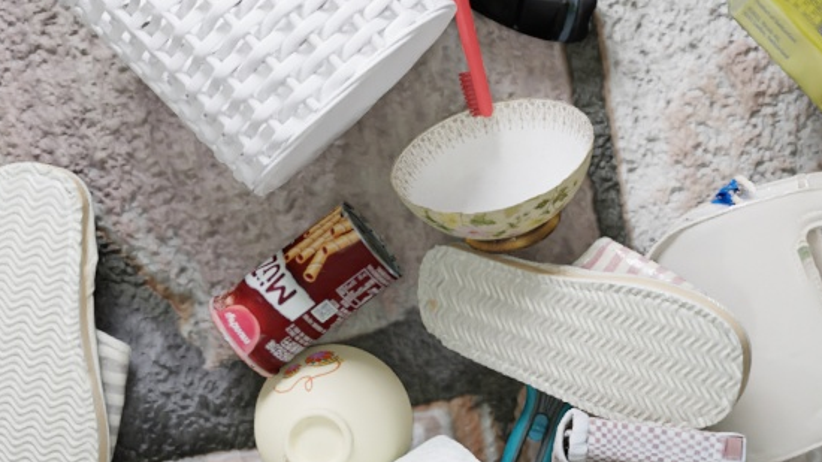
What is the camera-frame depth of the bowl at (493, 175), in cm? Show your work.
Edges: (391, 171), (587, 171)
Physical span across the view ≈ 13.7 cm
Apparent span = 587 - 391 = 196 px
Focal length ≈ 1370 px
Distance = focal length * physical span / apparent span = 1370 * 13.7 / 196 = 95.8 cm
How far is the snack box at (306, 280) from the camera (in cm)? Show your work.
Edges: (230, 346), (374, 235)
Physical span across the view ≈ 13.0 cm
Apparent span = sqrt((374 - 230)^2 + (346 - 235)^2) = 182 px
Distance = focal length * physical span / apparent span = 1370 * 13.0 / 182 = 97.9 cm
